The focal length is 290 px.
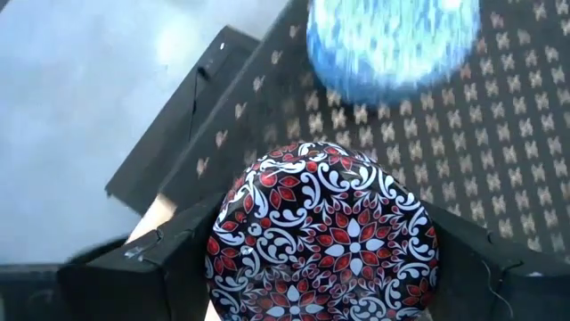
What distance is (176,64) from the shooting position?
40.27 inches

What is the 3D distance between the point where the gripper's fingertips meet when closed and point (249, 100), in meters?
0.058

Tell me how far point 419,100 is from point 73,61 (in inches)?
50.12

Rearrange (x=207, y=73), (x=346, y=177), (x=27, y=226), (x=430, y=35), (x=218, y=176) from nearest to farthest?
(x=346, y=177), (x=430, y=35), (x=218, y=176), (x=207, y=73), (x=27, y=226)

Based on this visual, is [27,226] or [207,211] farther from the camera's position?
[27,226]

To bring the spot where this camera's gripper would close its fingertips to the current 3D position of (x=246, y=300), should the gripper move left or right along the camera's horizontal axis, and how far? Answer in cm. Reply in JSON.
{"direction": "left", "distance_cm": 2.0}

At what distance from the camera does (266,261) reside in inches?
2.75

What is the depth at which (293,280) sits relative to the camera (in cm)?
7.0

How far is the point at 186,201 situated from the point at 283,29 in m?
0.089

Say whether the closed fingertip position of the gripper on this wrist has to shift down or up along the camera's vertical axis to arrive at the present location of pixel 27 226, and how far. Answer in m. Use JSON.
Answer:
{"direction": "down", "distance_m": 0.199}

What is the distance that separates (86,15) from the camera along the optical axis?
1040 millimetres

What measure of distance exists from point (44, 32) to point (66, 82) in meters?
0.207

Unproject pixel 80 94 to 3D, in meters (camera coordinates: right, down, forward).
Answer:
(-0.738, -0.248, 1.020)

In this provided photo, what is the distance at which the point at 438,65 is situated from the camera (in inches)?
3.71

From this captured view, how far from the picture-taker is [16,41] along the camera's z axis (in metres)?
1.038

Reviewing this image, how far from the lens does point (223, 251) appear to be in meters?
0.072

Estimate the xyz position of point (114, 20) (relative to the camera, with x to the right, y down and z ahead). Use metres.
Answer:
(-0.628, -0.522, 1.038)

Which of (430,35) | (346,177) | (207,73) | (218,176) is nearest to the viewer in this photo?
(346,177)

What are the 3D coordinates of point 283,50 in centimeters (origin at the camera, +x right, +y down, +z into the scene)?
(-0.2, -5.1, 13.0)

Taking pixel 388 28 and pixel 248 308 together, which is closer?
pixel 248 308

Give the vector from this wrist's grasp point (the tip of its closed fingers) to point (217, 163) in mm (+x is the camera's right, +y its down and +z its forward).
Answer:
(-41, -19, 19)

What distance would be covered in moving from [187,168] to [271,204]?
75mm

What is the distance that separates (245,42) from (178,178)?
54.0 cm

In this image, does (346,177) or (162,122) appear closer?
(346,177)

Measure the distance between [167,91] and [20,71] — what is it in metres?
0.543

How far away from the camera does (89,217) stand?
0.974 metres

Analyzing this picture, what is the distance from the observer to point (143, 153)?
0.601m
